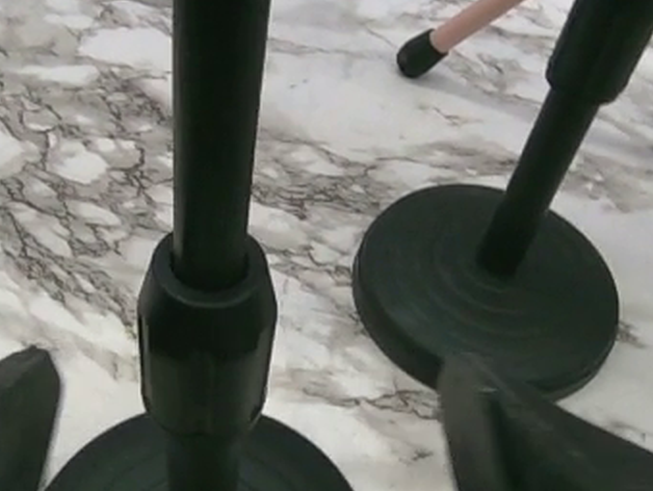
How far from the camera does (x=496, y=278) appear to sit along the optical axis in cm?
30.6

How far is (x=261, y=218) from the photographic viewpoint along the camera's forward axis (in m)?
0.337

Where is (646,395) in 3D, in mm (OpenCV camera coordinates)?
(126, 59, 302)

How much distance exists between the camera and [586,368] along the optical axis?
29.2cm

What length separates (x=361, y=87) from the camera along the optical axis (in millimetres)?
413

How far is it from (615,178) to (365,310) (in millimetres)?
169

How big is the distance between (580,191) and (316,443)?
0.646 ft

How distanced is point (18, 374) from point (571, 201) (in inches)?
12.13

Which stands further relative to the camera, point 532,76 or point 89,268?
point 532,76

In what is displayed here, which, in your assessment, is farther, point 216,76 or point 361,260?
point 361,260

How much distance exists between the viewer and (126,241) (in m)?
0.317

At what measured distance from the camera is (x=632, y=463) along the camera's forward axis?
0.297 feet

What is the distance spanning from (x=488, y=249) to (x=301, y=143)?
0.118 meters

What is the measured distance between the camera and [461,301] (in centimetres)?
29.8

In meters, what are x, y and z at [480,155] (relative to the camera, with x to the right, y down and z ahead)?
(0.077, -0.045, 0.388)

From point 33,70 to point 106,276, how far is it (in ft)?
0.482

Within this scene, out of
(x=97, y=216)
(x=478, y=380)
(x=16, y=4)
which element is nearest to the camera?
(x=478, y=380)

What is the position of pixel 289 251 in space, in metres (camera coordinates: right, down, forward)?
(-0.016, 0.003, 0.326)

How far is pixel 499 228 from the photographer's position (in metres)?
0.292

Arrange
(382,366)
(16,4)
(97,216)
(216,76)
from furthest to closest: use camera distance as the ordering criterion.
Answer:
(16,4) > (97,216) > (382,366) > (216,76)

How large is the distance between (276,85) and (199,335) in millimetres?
295

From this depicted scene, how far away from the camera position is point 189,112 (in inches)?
4.05
